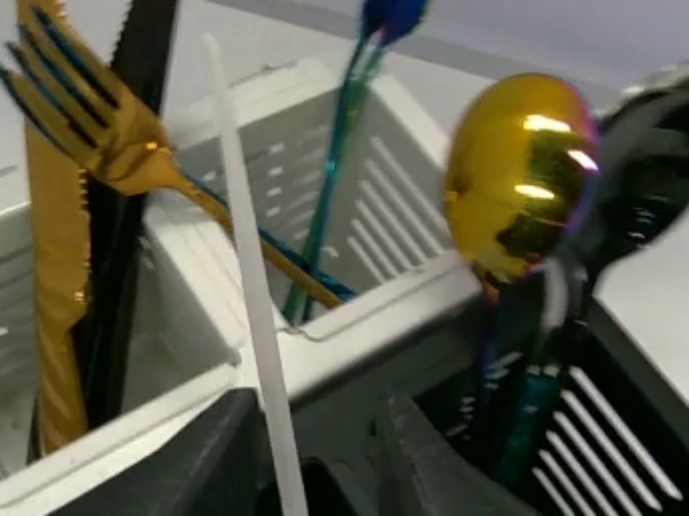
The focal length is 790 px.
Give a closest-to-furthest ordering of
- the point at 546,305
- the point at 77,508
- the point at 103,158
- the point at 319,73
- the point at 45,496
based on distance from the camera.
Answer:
the point at 77,508 → the point at 45,496 → the point at 103,158 → the point at 546,305 → the point at 319,73

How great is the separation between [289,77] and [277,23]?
0.22 meters

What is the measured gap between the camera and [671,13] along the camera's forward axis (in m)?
0.45

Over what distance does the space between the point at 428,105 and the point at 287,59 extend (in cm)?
8.6

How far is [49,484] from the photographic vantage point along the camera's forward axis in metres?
0.19

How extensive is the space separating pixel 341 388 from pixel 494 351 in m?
0.05

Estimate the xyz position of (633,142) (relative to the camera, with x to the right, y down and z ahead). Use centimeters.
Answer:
(7.3, -2.9, 20.0)

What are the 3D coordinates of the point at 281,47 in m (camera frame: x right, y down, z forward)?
(-0.037, -0.122, 0.471)

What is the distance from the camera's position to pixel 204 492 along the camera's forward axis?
0.09m

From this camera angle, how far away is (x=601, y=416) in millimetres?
245

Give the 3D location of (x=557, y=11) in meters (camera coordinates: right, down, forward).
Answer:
(0.124, -0.143, 0.468)

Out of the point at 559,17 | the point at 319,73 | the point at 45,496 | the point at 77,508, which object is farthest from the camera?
the point at 559,17

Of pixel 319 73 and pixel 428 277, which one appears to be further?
pixel 319 73

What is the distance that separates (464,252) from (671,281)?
238mm

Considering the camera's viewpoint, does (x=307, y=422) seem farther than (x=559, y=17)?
No

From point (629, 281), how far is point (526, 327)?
201 millimetres

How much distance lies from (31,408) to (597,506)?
21.7 cm

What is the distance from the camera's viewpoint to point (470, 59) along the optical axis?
0.49 meters

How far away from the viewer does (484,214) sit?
210 mm

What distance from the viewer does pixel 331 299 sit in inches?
10.97

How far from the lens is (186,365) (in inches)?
9.70

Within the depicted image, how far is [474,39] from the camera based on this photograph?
495 millimetres

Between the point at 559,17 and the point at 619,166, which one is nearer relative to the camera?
the point at 619,166
